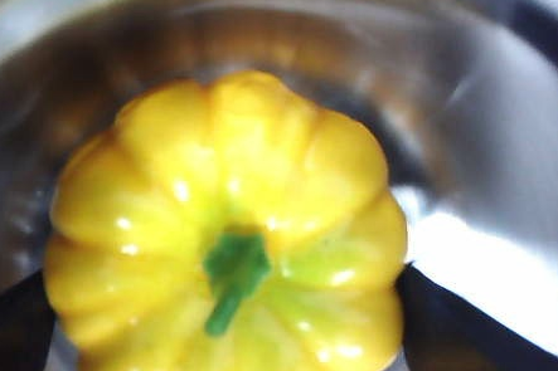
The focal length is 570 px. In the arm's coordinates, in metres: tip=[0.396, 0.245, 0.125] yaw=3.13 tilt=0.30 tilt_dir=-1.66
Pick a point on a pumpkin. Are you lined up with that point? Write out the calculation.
Pumpkin: at (227, 258)
Spot straight below the gripper: (228, 285)
Error right in the picture ≈ -0.001 m
Error up in the picture ≈ 0.013 m
Picture right, in the arm's axes = (cos(yaw), sin(yaw)) = (cos(3.13), sin(3.13)) = (-1.000, 0.012)
Picture up, in the arm's axes = (-sin(yaw), cos(yaw)) = (-0.012, -1.000)
Move = error right × picture right + error up × picture up = -0.001 × (-1.000, 0.012) + 0.013 × (-0.012, -1.000) = (0.001, -0.013) m
Target = tip + move = (0.396, 0.245) + (0.001, -0.013) = (0.397, 0.232) m
Distance to move = √(0.001² + (-0.013)²) = 0.013 m
Lined up (within 0.02 m)? 0.013 < 0.02, so yes
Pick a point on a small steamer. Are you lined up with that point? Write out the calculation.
Small steamer: at (467, 14)
Spot straight below the gripper: (228, 285)
Error right in the picture ≈ 0.049 m
Error up in the picture ≈ 0.060 m
Picture right, in the arm's axes = (cos(yaw), sin(yaw)) = (cos(3.13), sin(3.13)) = (-1.000, 0.012)
Picture up, in the arm's axes = (-sin(yaw), cos(yaw)) = (-0.012, -1.000)
Move = error right × picture right + error up × picture up = 0.049 × (-1.000, 0.012) + 0.060 × (-0.012, -1.000) = (-0.050, -0.059) m
Target = tip + move = (0.396, 0.245) + (-0.050, -0.059) = (0.346, 0.186) m
Distance to move = √((-0.050)² + (-0.059)²) = 0.077 m
Lined up (within 0.02 m)? 0.077 ≥ 0.02, so no
